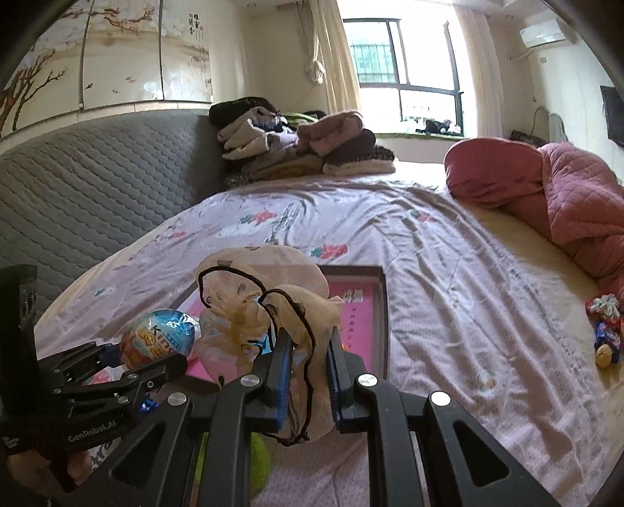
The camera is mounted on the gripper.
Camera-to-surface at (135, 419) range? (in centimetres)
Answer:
8.5 cm
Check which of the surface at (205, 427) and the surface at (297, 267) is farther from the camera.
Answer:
The surface at (297, 267)
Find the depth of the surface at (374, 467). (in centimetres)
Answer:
4.4 cm
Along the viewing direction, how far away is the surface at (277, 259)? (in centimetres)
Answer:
11.9 cm
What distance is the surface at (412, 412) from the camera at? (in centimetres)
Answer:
6.3 cm
